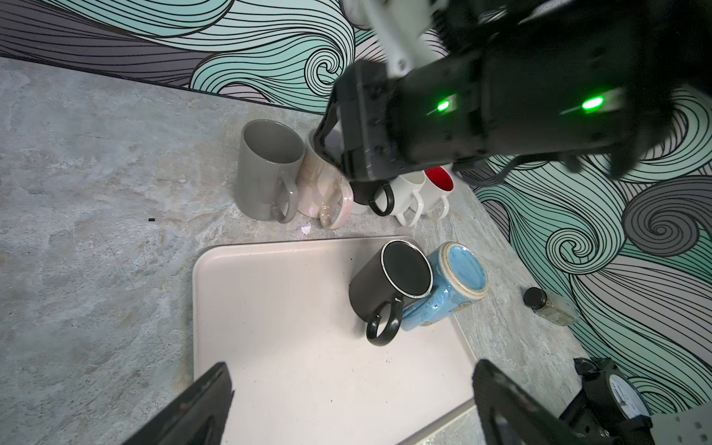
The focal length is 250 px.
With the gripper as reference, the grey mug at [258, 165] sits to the left.
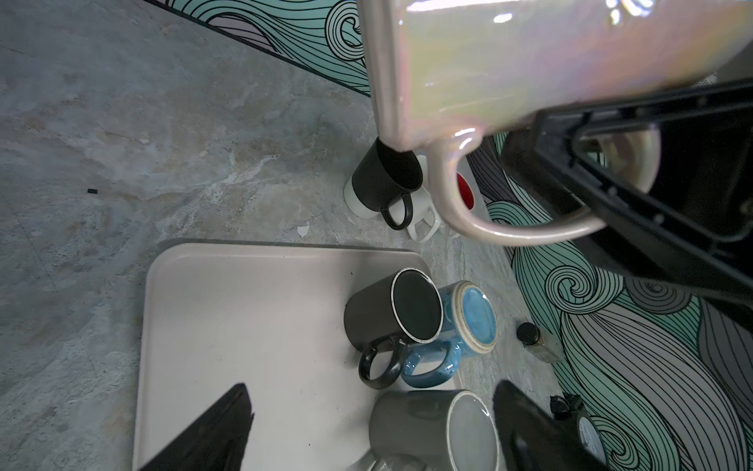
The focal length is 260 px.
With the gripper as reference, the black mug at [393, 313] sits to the right.
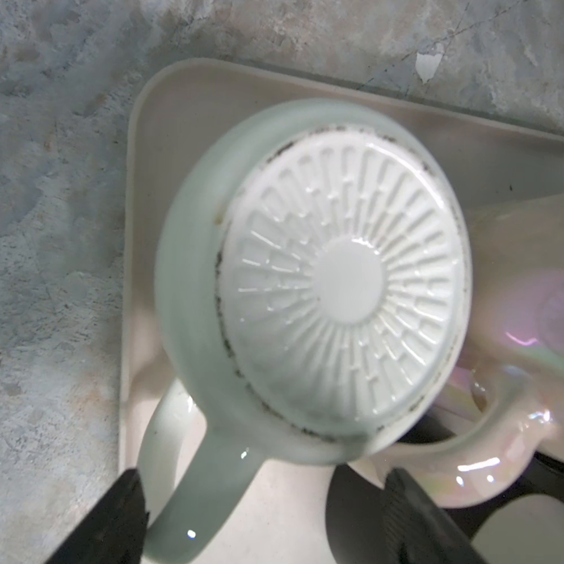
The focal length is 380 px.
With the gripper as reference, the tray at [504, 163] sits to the right.
